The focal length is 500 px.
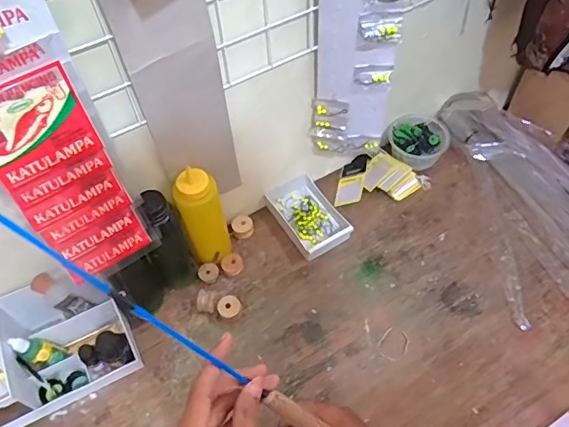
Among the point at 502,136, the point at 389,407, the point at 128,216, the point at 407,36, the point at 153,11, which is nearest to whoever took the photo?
the point at 153,11

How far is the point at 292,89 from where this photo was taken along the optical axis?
27.52 inches

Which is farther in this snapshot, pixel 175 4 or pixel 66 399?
pixel 66 399

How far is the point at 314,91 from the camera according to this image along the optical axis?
699 millimetres

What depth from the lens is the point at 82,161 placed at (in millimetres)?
511

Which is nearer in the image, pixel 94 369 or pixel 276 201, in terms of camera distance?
pixel 94 369

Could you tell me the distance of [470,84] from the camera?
0.878 meters

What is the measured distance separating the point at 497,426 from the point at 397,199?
356mm

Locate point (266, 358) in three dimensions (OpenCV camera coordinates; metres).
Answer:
(-0.026, 0.205, 0.702)

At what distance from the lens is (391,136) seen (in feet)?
2.792

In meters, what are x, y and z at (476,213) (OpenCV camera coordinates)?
(0.312, -0.001, 0.809)

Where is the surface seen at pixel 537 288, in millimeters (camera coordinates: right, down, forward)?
(373, 110, 735)

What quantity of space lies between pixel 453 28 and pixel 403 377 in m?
0.524

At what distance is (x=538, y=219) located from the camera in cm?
78.8

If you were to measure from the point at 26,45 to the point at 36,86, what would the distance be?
3.7 cm

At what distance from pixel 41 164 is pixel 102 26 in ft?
0.476

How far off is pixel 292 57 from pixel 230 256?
310 mm

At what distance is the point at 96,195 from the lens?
54.8cm

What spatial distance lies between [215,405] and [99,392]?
363 millimetres

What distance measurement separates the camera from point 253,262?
2.576 feet

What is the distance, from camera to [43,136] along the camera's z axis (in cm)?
47.3

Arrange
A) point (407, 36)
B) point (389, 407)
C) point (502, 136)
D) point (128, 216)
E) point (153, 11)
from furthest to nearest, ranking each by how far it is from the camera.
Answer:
point (502, 136) → point (407, 36) → point (389, 407) → point (128, 216) → point (153, 11)

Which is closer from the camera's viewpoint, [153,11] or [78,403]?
[153,11]
